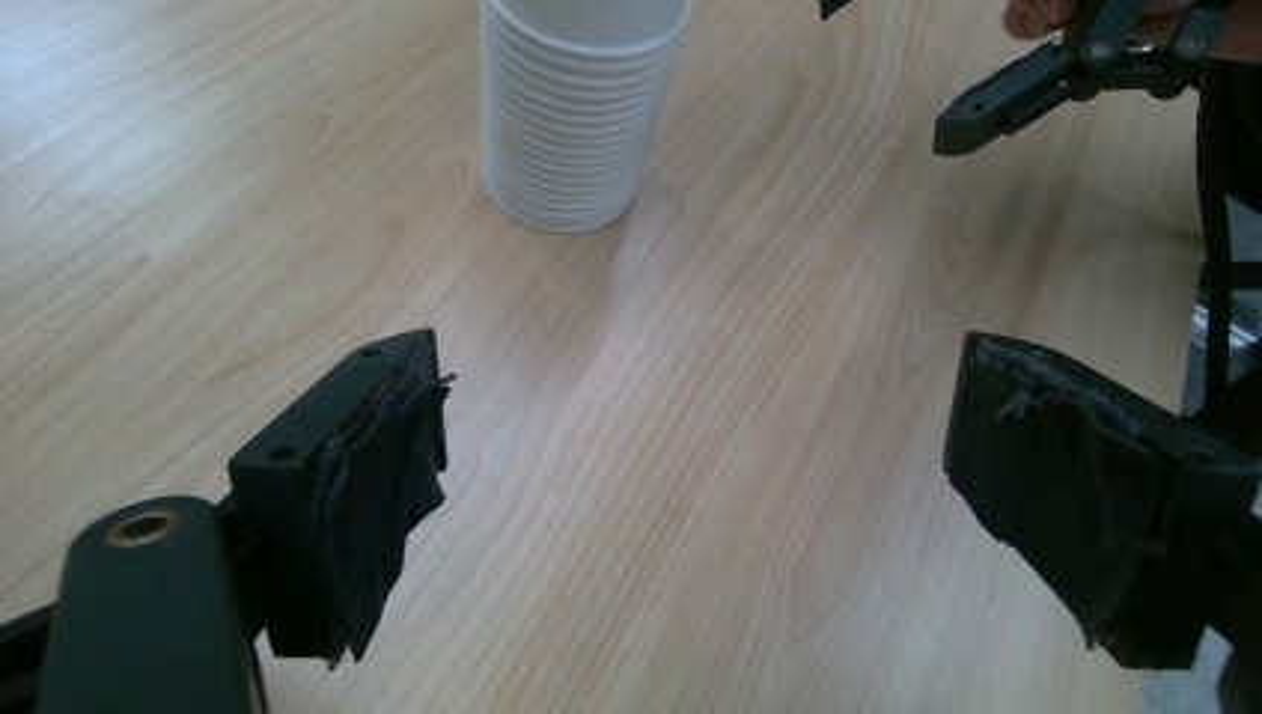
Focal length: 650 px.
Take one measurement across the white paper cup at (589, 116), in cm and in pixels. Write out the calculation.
Actual size ≈ 6.7 cm
Edges: (483, 116), (656, 116)
Apparent size = 656 − 483 = 173 px
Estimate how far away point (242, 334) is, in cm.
24.1
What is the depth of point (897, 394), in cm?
28.1
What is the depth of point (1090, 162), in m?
0.39
